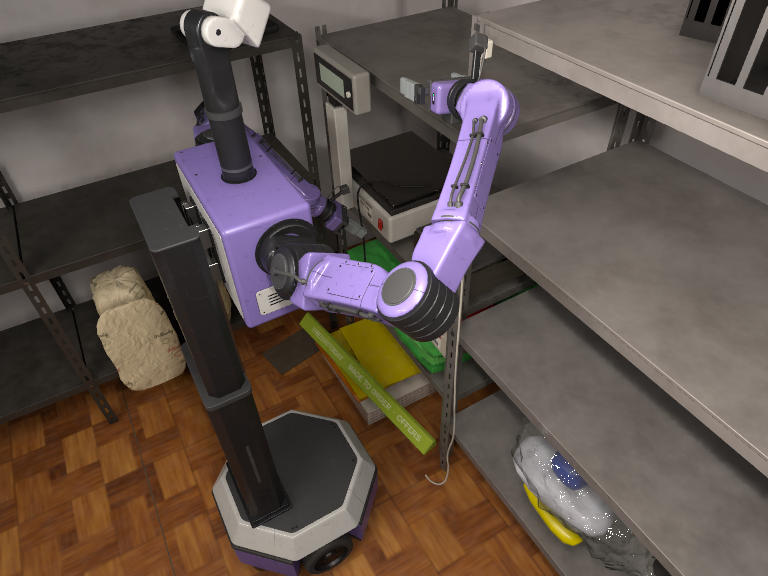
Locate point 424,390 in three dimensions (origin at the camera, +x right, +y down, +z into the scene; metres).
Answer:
(0.163, 0.413, 2.246)

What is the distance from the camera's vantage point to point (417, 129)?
2607mm

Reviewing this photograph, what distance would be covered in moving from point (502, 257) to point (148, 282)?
1641mm

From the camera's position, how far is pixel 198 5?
196.4 cm

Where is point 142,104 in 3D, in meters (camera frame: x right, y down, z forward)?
(-0.893, -0.679, 2.062)

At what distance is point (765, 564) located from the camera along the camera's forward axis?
106.7cm

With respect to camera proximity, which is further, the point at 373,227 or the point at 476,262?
the point at 373,227

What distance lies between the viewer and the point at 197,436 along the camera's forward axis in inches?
85.53

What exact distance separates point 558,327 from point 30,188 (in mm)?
1901

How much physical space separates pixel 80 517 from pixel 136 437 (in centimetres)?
33.1

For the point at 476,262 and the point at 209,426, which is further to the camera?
the point at 209,426

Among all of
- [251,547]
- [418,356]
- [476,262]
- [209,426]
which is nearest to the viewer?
[476,262]

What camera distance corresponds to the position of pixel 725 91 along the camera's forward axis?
0.706 metres

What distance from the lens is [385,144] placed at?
1966 mm

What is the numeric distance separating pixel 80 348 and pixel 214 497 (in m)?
0.865

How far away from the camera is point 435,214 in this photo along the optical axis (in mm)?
777

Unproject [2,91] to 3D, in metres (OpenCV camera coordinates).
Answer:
(-0.990, -0.510, 1.447)

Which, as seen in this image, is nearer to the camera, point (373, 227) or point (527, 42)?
point (527, 42)

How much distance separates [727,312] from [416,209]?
0.943 meters

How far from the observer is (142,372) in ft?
6.905

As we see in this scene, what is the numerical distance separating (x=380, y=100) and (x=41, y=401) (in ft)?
6.069

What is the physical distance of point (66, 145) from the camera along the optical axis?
79.23 inches

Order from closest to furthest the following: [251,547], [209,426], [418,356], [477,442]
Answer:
[251,547], [477,442], [418,356], [209,426]
